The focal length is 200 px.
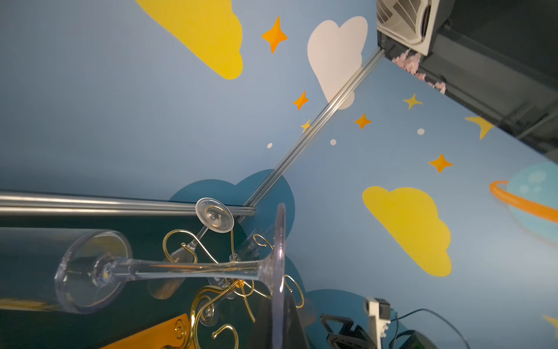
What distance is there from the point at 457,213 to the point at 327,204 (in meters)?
0.41

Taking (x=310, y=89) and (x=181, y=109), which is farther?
(x=310, y=89)

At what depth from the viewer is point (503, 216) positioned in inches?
22.67

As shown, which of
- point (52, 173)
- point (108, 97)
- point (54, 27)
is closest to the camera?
point (54, 27)

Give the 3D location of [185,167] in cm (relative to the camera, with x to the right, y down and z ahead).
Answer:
(-27.0, -6.3, 58.6)

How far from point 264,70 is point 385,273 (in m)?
0.74

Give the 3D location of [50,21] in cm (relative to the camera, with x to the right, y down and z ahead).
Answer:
(-29.9, -21.2, 26.3)

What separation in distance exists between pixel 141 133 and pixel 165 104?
8.5 cm

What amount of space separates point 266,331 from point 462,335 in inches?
34.66

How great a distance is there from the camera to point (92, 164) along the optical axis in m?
0.43

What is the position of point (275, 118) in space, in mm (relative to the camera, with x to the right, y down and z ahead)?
(-1, -222, 657)

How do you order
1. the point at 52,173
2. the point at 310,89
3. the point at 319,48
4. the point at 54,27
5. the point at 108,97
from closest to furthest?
the point at 54,27 → the point at 108,97 → the point at 52,173 → the point at 319,48 → the point at 310,89

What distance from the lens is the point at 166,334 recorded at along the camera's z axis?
1.460 feet

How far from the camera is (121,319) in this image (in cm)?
42.1

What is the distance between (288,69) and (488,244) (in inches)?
30.07

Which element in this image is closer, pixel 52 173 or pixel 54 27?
pixel 54 27

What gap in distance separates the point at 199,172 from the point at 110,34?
378mm

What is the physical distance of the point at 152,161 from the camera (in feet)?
1.68

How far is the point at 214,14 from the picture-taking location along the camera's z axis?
1.170ft

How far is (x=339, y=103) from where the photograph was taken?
2.596 ft

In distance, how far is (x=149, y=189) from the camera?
57.2 cm

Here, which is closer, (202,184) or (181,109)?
(181,109)

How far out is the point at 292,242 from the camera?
0.87 metres
